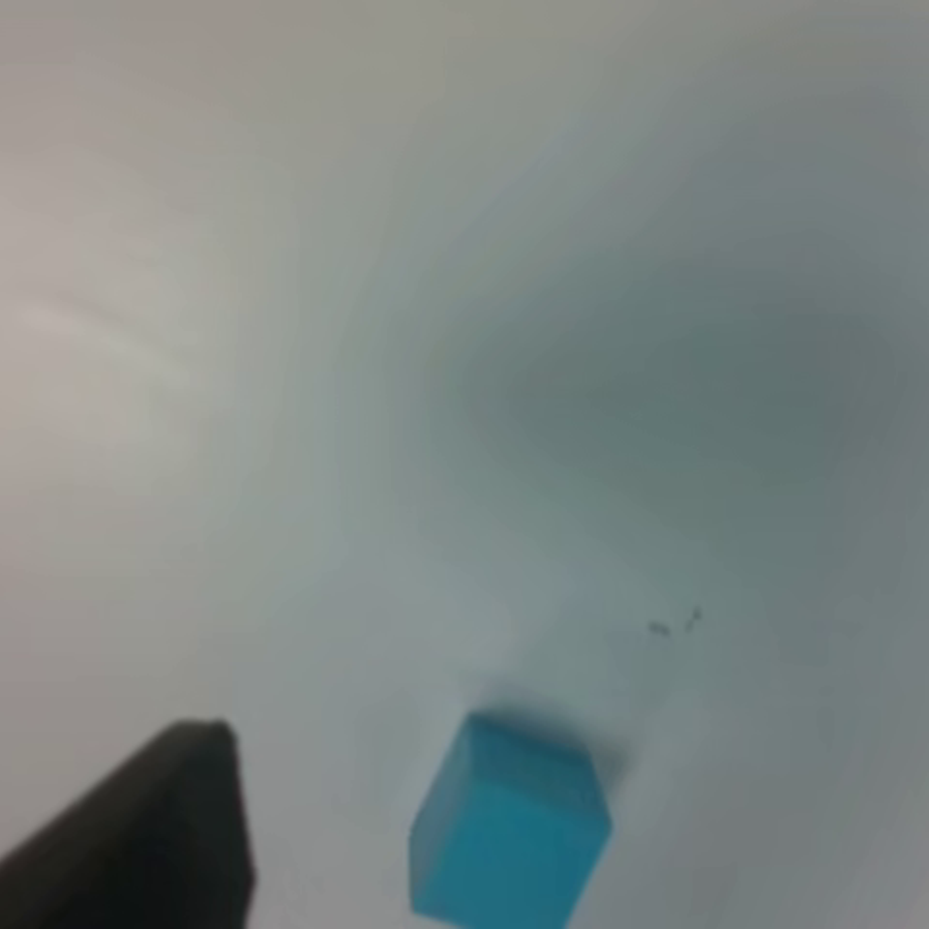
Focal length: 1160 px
the blue cube at pixel (x=511, y=823) left-right relation to gripper = Left.
gripper-frame up/down to the blue cube at pixel (x=511, y=823) = Down 122mm.
end effector to the blue cube at pixel (x=511, y=823) axial = 142mm.
